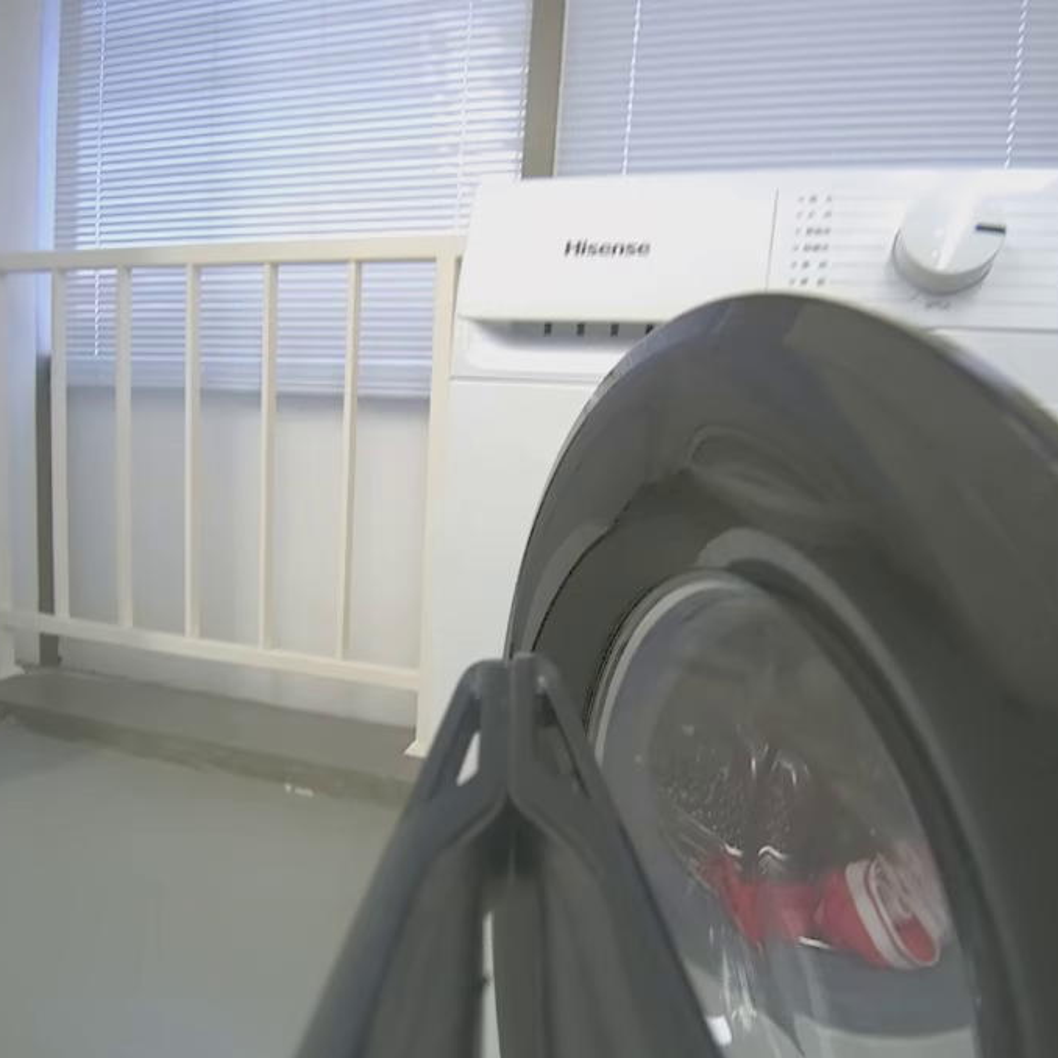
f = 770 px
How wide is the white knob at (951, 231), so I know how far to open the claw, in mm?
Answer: Approx. 55 mm.
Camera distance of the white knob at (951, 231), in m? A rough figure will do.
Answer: Approx. 0.41 m.
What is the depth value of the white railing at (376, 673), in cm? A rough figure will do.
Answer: Approx. 135 cm.
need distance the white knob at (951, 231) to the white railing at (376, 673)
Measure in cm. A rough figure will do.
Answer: Approx. 113 cm.
